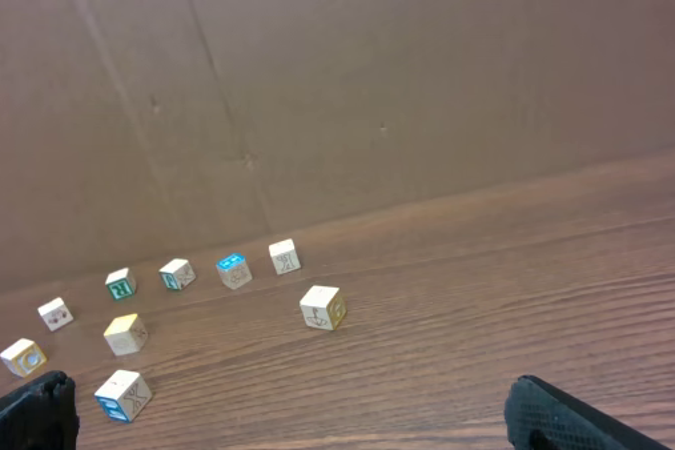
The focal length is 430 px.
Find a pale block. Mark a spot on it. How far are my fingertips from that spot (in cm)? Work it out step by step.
Where the fingertips would meet: pixel (300, 396), depth ~ 9.5 cm
Pale block: pixel (123, 397), depth ~ 37.0 cm
Ahead = object depth - fingertip depth = 37.0 - 9.5 = 27.5 cm
Right of the fingertips ~ -15.3 cm
Down from the fingertips ~ 10.3 cm
Total distance = sqrt(ahead**2 + right**2 + down**2) = sqrt(27.5**2 + (-15.3)**2 + 10.3**2) = 33.1 cm
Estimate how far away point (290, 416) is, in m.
0.33
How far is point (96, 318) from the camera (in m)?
0.57
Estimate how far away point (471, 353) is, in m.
0.33
